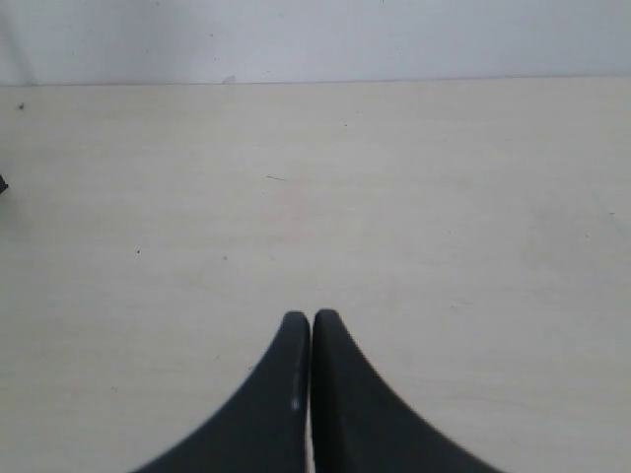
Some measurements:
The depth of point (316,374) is 94mm.
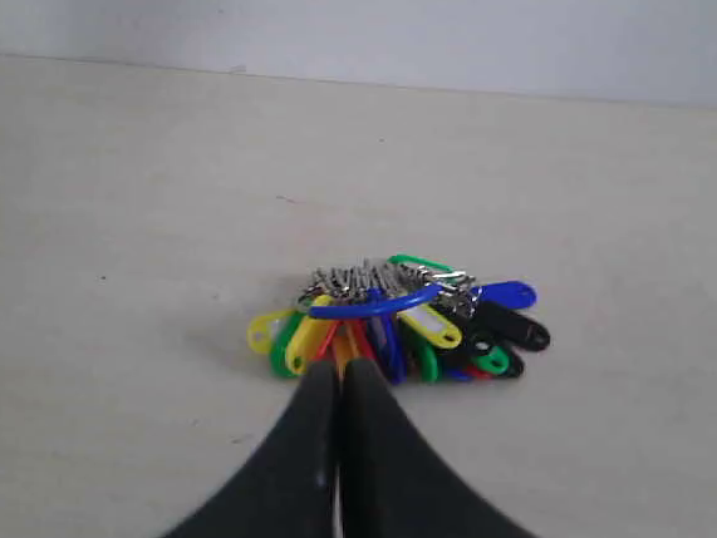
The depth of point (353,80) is 676mm.
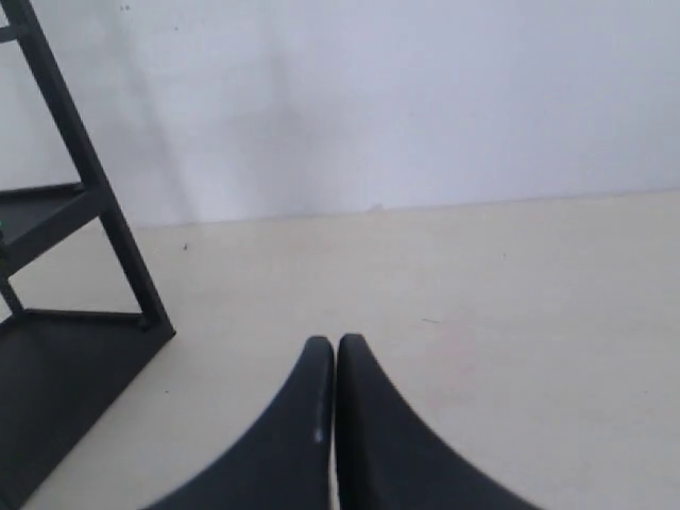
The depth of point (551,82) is 594mm.
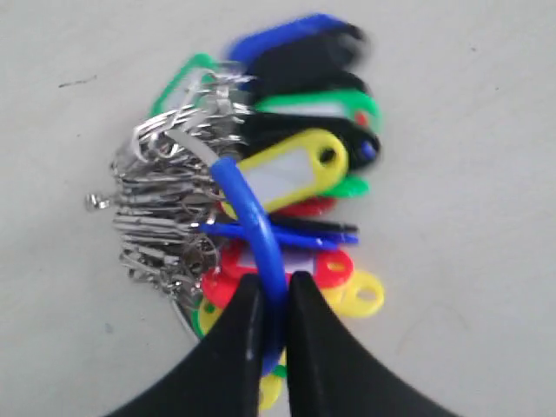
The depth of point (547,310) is 139mm.
